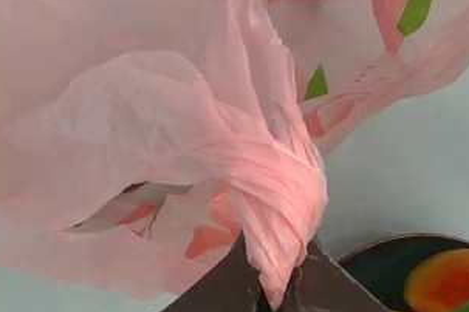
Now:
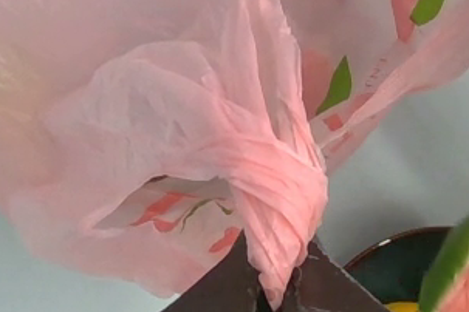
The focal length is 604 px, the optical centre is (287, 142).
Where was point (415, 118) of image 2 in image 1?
[391, 124]
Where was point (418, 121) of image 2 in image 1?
[394, 127]
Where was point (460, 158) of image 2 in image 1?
[436, 164]
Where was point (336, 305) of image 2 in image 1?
on the gripper
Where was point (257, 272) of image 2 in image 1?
on the gripper
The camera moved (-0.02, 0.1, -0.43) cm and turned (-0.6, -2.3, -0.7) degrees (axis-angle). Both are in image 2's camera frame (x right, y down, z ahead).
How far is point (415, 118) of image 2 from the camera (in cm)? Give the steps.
In image 1: (391, 124)
Lens distortion: small
With the camera's turn undone = (391, 124) rotated by (0.6, 2.3, 0.7) degrees = (416, 119)
Disparity in x = 416 - 415 = 1 px, too small to triangulate
Depth ~ 41.9 cm
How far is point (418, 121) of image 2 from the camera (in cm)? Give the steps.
In image 1: (394, 127)
Lens distortion: small
With the camera's turn undone = (394, 127) rotated by (0.6, 2.3, 0.7) degrees = (419, 122)
Disparity in x = 419 - 418 = 1 px, too small to triangulate
Depth ~ 41.9 cm
